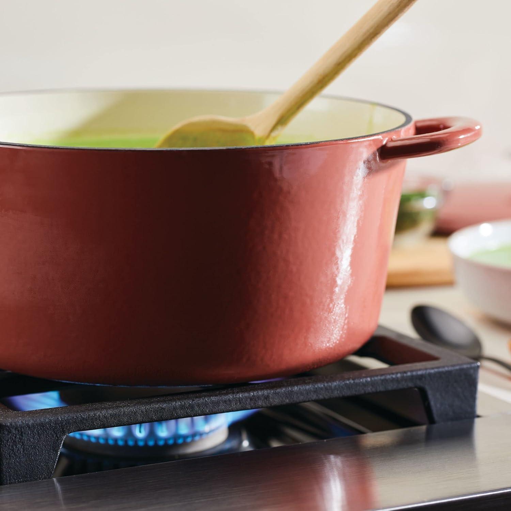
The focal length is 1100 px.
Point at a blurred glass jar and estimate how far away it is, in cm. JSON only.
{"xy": [419, 208], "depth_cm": 99.8}
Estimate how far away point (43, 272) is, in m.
0.536
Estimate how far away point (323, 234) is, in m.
0.548
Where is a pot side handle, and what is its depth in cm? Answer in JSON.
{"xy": [432, 137], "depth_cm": 55.3}
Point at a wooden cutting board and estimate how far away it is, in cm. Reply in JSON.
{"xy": [421, 264], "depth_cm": 95.7}
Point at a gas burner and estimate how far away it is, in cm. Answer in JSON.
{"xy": [136, 434], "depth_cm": 59.8}
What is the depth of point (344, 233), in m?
0.557
